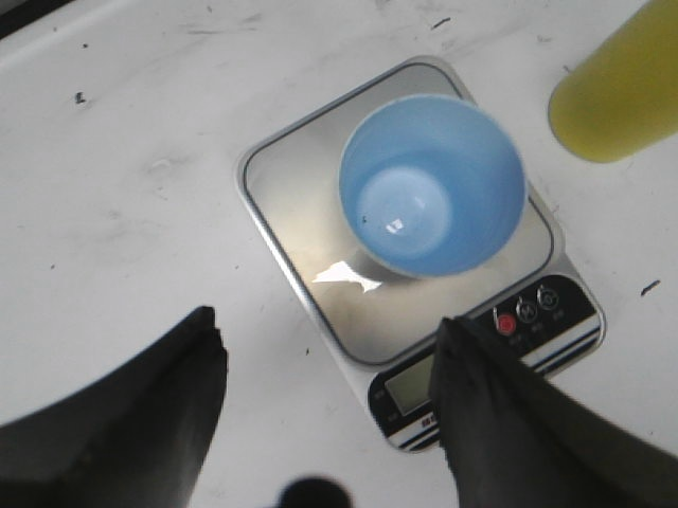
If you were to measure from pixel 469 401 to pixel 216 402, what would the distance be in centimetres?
5.4

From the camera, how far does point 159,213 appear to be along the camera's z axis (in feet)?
1.065

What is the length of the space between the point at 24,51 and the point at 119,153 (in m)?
0.093

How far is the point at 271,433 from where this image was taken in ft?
1.008

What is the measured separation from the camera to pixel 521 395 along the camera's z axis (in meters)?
0.083

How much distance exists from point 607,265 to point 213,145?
258 millimetres

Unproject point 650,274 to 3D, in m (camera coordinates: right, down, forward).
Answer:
(0.192, 0.027, 0.324)

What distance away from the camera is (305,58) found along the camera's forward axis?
13.33 inches

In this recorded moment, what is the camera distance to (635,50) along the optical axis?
245 millimetres

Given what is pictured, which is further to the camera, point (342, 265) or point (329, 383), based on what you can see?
point (329, 383)

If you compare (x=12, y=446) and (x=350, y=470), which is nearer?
(x=12, y=446)

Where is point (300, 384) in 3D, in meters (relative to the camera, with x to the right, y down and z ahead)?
(-0.024, 0.092, 0.311)

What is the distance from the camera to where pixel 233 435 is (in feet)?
1.006

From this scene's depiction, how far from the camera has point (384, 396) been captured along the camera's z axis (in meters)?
0.290

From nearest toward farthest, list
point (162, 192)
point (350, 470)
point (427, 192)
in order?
1. point (427, 192)
2. point (350, 470)
3. point (162, 192)

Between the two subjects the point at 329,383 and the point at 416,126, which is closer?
the point at 416,126

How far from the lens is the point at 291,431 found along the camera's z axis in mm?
307

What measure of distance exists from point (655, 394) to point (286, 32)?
12.62 inches

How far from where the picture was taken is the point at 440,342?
0.118 meters

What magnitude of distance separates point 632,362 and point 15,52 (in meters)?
0.433

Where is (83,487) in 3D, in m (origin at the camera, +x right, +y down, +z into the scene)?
(-0.030, 0.030, 0.062)

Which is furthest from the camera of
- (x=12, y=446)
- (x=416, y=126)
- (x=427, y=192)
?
(x=427, y=192)

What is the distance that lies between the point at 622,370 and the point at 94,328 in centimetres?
31.8
